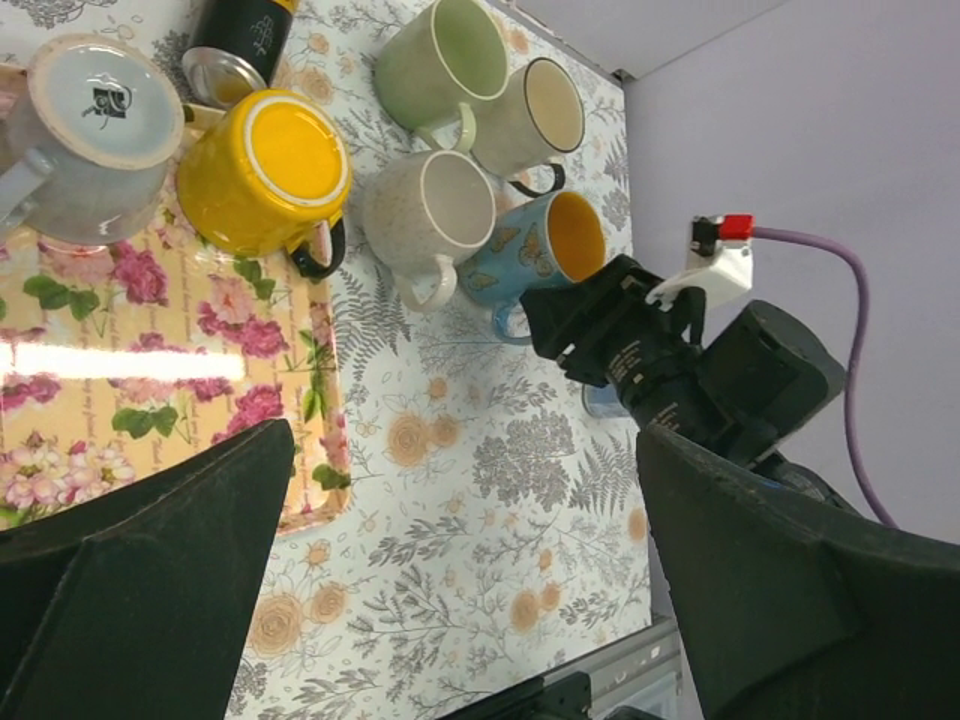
Packing a shelf left to right in the order shown in the photo, does the white mug at column 531, row 126 go in after or before the yellow mug at column 267, row 176?
after
If the yellow mug at column 267, row 176 and the white mug at column 531, row 126 were lined up directly in front of the lens without changing how far each is from it, which would be at least partly hidden, the white mug at column 531, row 126 or the yellow mug at column 267, row 176?
the white mug
If the true camera distance of the white mug at column 531, row 126 were mistakenly recorded as the distance of the yellow mug at column 267, row 176, would the recorded value for the yellow mug at column 267, row 176 be too high or too low?
too high
Facing the camera, which way do I nudge the white mug at column 531, row 126 so it gets nearer the yellow mug at column 267, row 176, my left or right?
right
